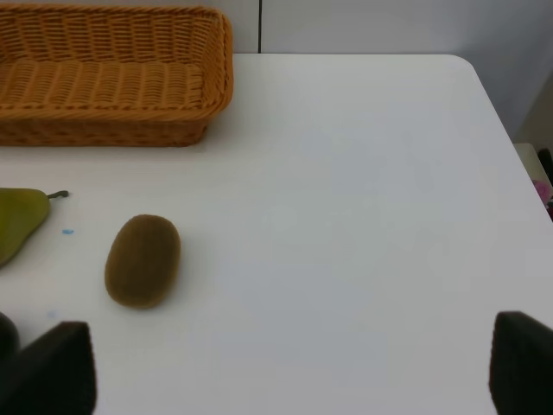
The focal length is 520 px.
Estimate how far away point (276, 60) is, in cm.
67.8
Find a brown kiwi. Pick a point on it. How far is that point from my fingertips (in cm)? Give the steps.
Where the fingertips would meet: at (295, 345), depth ≈ 12.0 cm
Brown kiwi: at (144, 254), depth ≈ 41.7 cm
Forward = object depth - fingertip depth = 41.7 - 12.0 = 29.7 cm
Right of the fingertips ≈ -10.9 cm
Down from the fingertips ≈ 0.3 cm
Total distance = √(forward² + right² + down²) = √(29.7² + (-10.9)² + 0.3²) = 31.6 cm
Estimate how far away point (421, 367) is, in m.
0.40
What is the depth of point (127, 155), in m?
0.55
